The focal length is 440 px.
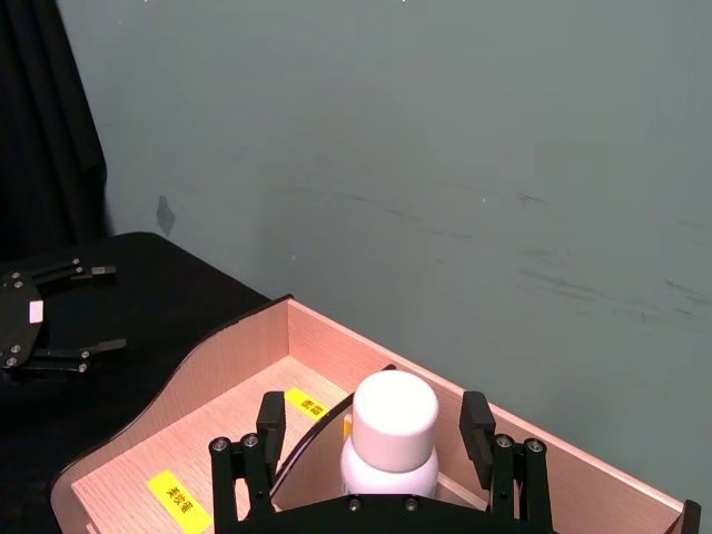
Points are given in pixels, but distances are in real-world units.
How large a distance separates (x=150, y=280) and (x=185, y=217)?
0.13 meters

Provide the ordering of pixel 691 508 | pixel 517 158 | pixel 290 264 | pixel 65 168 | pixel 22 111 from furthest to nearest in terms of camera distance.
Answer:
pixel 65 168 → pixel 22 111 → pixel 290 264 → pixel 517 158 → pixel 691 508

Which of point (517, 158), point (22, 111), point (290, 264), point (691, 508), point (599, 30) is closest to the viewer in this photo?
point (691, 508)

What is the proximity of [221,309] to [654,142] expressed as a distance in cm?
49.8

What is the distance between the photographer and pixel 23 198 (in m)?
0.83

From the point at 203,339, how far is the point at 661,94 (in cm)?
33.0

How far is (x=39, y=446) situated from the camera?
377 mm

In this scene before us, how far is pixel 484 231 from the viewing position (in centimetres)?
37.0

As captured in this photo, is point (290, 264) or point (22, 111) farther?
point (22, 111)

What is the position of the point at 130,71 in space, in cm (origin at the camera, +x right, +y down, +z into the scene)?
(-35.2, -31.0, 68.7)

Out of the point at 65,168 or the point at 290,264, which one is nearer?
the point at 290,264

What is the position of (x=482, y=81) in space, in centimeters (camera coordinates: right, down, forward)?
(9.8, -14.1, 33.1)

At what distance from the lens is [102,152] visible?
864 mm

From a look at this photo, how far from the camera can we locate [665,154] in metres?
0.27

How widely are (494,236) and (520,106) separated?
103 millimetres

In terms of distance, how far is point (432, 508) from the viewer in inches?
4.02

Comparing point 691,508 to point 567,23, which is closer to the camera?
point 691,508

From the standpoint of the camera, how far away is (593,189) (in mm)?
303

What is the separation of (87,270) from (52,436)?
15.8cm

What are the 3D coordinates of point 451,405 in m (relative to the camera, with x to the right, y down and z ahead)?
(0.060, 0.085, 0.268)

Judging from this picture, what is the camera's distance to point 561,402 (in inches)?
14.61

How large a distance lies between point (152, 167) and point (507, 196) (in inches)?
24.43

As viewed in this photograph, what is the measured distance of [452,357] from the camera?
436 mm
